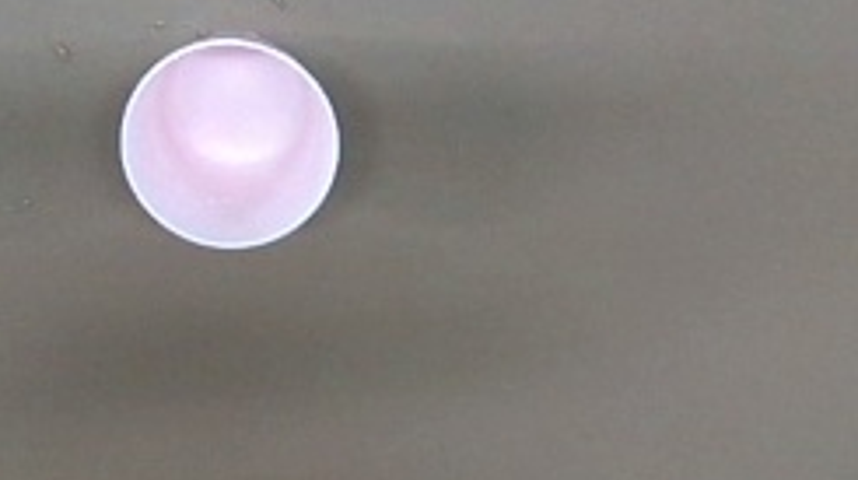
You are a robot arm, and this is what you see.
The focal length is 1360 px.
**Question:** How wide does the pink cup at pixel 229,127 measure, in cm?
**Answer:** 8.5 cm.

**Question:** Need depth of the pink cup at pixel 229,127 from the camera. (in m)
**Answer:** 0.552 m.

